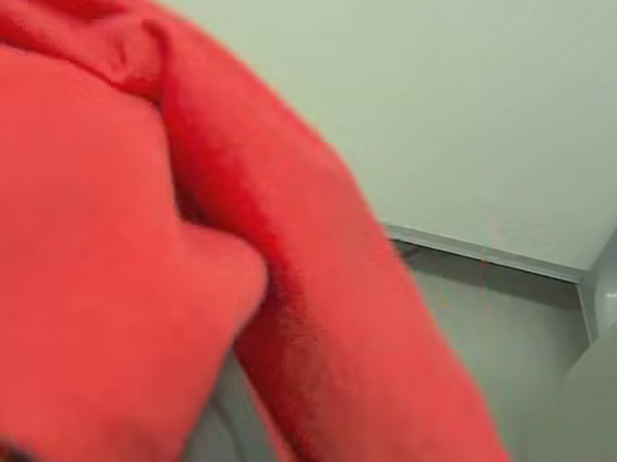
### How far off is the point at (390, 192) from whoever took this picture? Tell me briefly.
Roughly 755 millimetres from the viewpoint.

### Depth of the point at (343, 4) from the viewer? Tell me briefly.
It's roughly 625 millimetres from the lens.

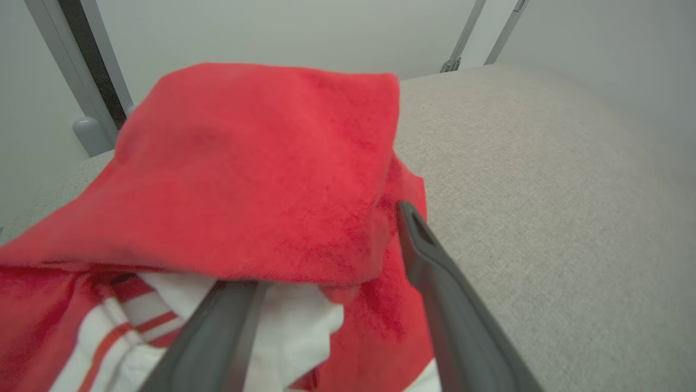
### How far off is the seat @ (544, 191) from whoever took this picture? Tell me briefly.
Roughly 286 millimetres from the viewpoint.

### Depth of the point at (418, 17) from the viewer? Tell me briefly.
It's roughly 750 millimetres from the lens.

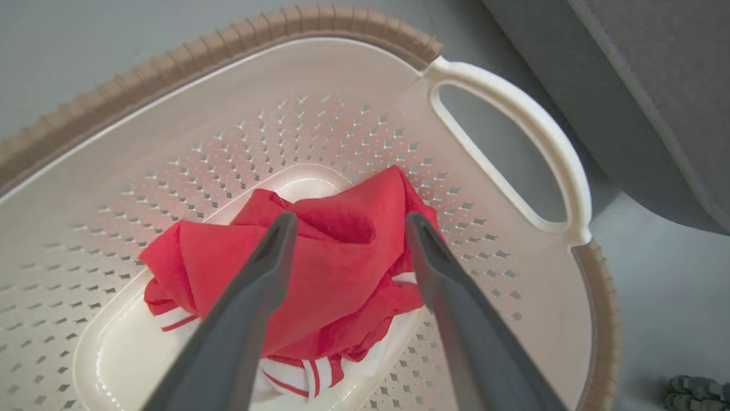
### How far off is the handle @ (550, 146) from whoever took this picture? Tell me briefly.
Roughly 124 millimetres from the viewpoint.

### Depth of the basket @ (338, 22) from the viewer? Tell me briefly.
It's roughly 132 millimetres from the lens.

